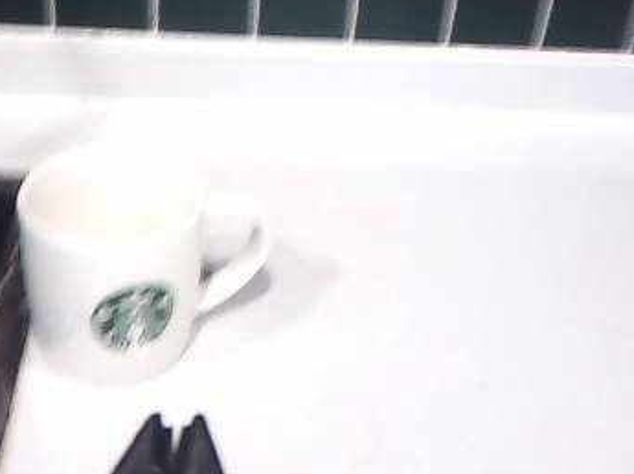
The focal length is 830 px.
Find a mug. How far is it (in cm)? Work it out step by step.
Pixel: (113, 214)
Opposite edges: (128, 143), (163, 370)
Span in the image = √((163 − 128)² + (370 − 143)²) = 230 px
Physical span ≈ 11.4 cm
Depth = focal length × physical span / span in the image = 830 × 11.4 / 230 = 41.1 cm
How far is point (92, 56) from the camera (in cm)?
63.6
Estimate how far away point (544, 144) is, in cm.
65.6
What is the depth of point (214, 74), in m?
0.652
